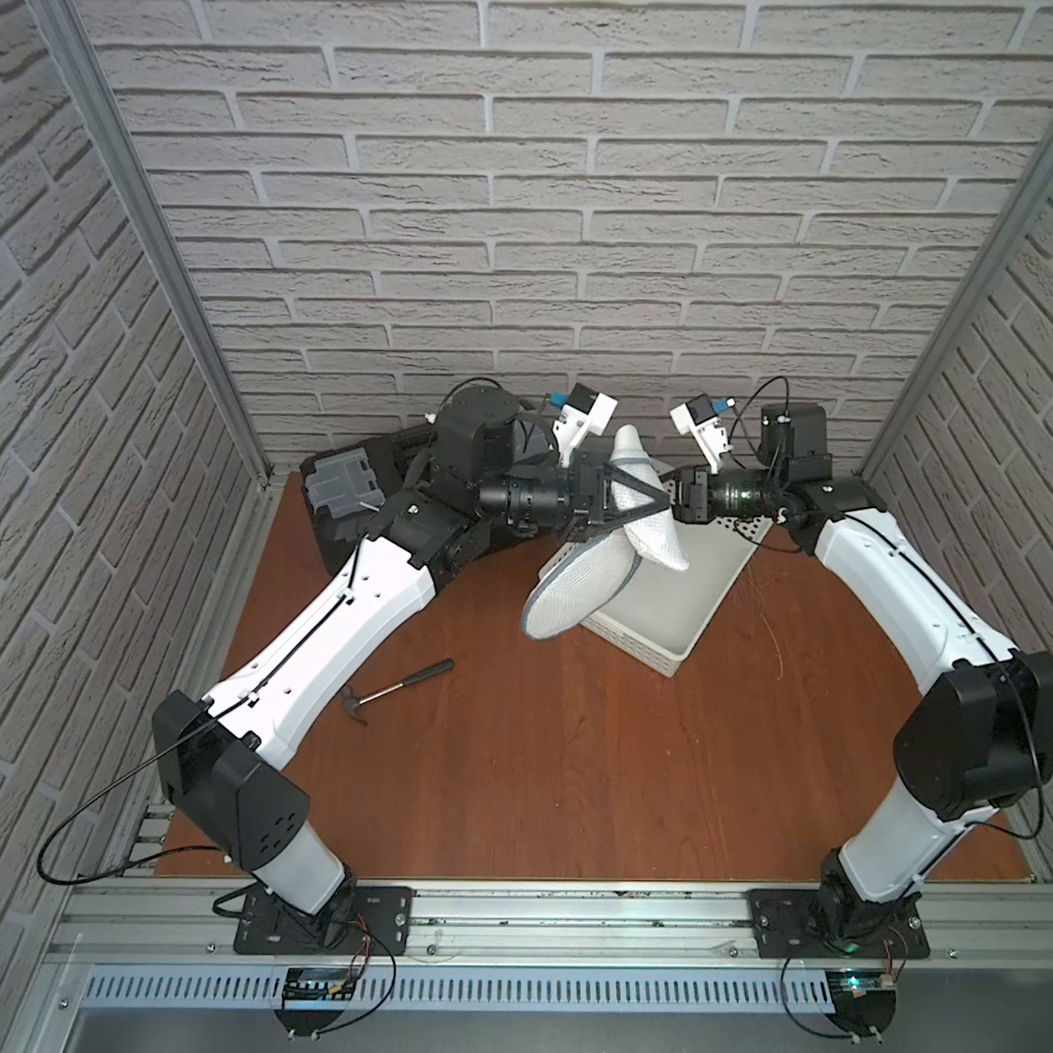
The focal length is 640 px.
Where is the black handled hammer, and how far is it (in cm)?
(351, 698), 92.7 cm
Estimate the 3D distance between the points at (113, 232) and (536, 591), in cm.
74.6
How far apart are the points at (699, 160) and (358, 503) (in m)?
0.664
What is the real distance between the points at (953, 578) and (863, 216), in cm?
57.4
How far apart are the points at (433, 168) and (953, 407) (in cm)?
87.7
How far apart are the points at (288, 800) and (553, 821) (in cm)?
46.6
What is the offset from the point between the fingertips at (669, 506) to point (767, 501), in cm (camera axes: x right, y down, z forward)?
11.5, -0.8, 5.9
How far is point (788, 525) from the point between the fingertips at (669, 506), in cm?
12.9
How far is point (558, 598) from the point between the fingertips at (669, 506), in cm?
14.5
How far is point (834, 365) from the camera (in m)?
1.084
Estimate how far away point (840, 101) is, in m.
0.783
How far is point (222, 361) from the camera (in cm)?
105.8
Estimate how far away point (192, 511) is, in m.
1.027
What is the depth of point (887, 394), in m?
1.125
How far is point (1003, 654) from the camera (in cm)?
48.0
